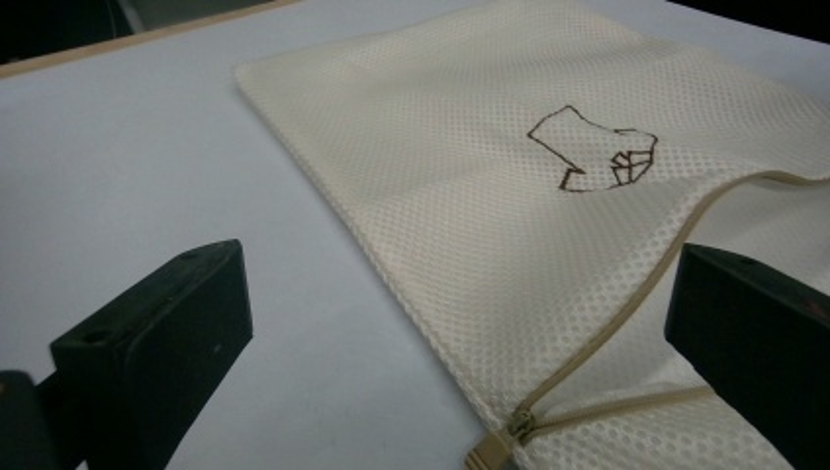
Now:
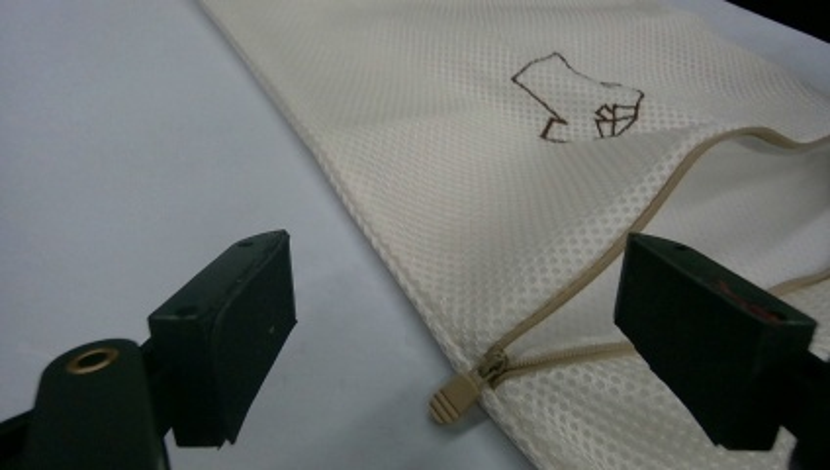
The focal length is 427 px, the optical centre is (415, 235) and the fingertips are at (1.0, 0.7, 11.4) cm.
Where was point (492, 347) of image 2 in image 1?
[518, 406]
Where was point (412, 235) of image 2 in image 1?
[440, 299]
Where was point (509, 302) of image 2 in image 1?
[533, 362]
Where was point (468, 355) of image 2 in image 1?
[498, 414]
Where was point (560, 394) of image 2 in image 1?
[588, 450]
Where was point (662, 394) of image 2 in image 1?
[689, 449]
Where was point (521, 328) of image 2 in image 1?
[545, 386]
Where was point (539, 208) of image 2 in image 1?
[560, 265]
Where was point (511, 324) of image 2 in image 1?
[536, 383]
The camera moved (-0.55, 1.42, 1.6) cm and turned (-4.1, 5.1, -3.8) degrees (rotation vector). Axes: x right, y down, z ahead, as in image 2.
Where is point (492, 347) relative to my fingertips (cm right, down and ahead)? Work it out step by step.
Match in image 1: (518, 406)
Lens distortion: small
Corrected for the turn = (518, 406) rotated by (4.1, -5.1, 3.8) degrees = (466, 374)
Disparity in y = 374 - 347 = 27 px
Pixels from centre = 374 - 235 = 139 px
Depth = (focal length * move down - pixels from centre * move ahead) / disparity = (427 * 1.42 - 139 * 1.6) / 27 = (606.34 - 222.4) / 27 = 383.94 / 27 = 14.2 cm
Right of the camera = (x - centre x) * depth / focal length = (492 - 415) * 14.2 / 427 = 2.6 cm
Down from the camera = (y - centre y) * depth / focal length = (347 - 235) * 14.2 / 427 = 3.7 cm
From the fingertips = (right, down, depth) - fingertips = (2.6, 3.7, 14.2) - (1.0, 0.7, 11.4) = (1.6, 3.0, 2.8) cm
Between the fingers? no
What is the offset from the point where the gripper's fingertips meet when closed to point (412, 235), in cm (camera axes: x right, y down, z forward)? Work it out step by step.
Match in image 1: (440, 299)
Lens distortion: small
Corrected for the turn = (440, 299) rotated by (4.1, -5.1, 3.8) degrees = (399, 268)
Disparity in y = 268 - 235 = 33 px
Pixels from centre = 268 - 235 = 33 px
Depth = (focal length * move down - pixels from centre * move ahead) / disparity = (427 * 1.42 - 33 * 1.6) / 33 = (606.34 - 52.8) / 33 = 553.54 / 33 = 16.8 cm
Right of the camera = (x - centre x) * depth / focal length = (412 - 415) * 16.8 / 427 = -0.1 cm
Down from the camera = (y - centre y) * depth / focal length = (235 - 235) * 16.8 / 427 = 0.0 cm
From the fingertips = (right, down, depth) - fingertips = (-0.1, 0.0, 16.8) - (1.0, 0.7, 11.4) = (-1.1, -0.7, 5.4) cm
Between the fingers? no
